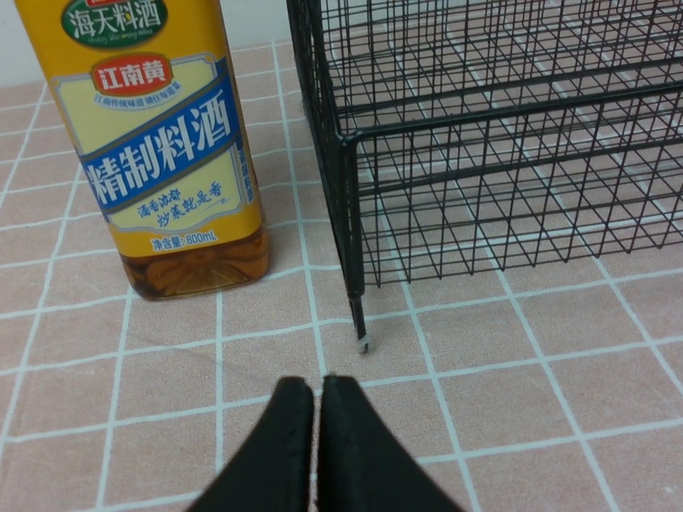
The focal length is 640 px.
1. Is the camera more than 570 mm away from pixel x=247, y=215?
No
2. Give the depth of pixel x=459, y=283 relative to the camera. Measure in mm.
About 370 mm
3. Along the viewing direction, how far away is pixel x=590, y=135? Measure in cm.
About 47.2 cm
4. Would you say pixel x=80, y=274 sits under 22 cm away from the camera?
No
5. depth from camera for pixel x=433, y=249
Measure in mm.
About 392 mm
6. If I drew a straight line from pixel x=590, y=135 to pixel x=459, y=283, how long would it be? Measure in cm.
About 18.1 cm
